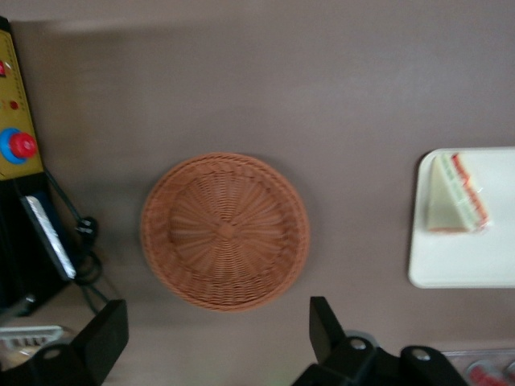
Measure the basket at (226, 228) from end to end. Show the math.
Actual span ≈ 29.0 cm
Opposite edges: (142, 232), (308, 232)
Span in the image = 308 - 142 = 166 px
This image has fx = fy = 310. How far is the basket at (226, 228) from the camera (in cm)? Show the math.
Distance = focal length * actual span / span in the image = 310 * 29.0 / 166 = 54.2 cm
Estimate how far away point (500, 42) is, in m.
0.506
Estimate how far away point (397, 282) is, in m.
0.611
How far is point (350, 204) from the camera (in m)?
0.578
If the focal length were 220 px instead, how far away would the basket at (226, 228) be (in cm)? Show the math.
Distance = focal length * actual span / span in the image = 220 * 29.0 / 166 = 38.4 cm
